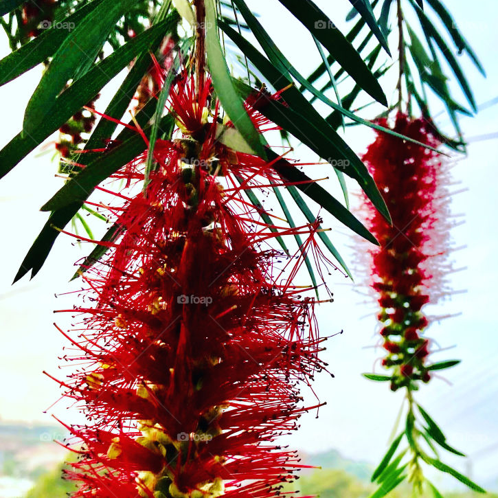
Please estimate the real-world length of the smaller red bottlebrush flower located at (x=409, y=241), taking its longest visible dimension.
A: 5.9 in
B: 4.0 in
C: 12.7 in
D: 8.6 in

B

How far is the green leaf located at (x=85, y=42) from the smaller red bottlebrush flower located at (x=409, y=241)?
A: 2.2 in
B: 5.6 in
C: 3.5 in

B

